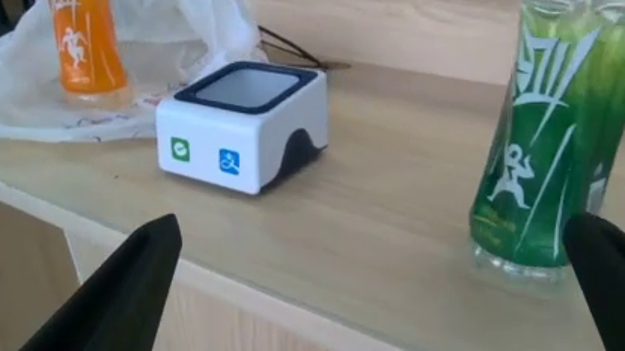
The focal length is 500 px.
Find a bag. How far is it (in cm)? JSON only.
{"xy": [185, 29], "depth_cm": 63.6}
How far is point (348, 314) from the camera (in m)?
0.268
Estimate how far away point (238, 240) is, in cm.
32.4
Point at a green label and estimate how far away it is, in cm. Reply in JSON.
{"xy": [179, 143], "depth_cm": 37.8}
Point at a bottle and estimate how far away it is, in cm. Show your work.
Pixel: (95, 85)
Endpoints: (58, 48), (115, 35)
Size in the image = sqrt((115 - 58)^2 + (48 - 35)^2) = 58 px
Physical size: about 5.8 cm
Distance = focal length * physical size / size in the image = 500 * 5.8 / 58 = 50.0 cm
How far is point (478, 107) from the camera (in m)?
0.565
